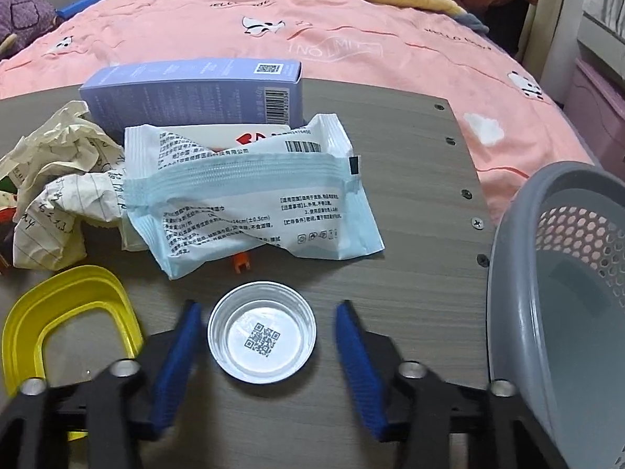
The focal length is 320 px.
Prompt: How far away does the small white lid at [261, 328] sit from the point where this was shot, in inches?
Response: 4.9 in

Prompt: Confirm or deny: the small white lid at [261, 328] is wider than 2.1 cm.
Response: yep

